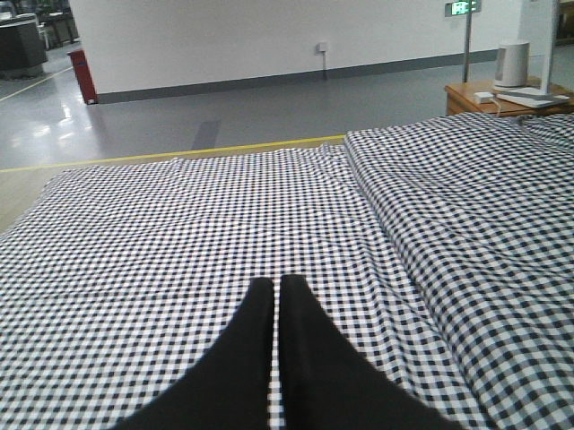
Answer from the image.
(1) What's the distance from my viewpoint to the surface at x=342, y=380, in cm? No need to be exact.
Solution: Approximately 8 cm.
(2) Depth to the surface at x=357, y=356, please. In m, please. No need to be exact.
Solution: Approximately 0.09 m.
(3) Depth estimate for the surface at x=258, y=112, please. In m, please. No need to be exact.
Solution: Approximately 3.71 m.
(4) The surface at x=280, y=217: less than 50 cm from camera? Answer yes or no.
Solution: No.
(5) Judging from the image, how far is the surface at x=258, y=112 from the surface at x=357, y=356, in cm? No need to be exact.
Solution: Approximately 370 cm.
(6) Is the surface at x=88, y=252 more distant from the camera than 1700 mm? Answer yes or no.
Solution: No.
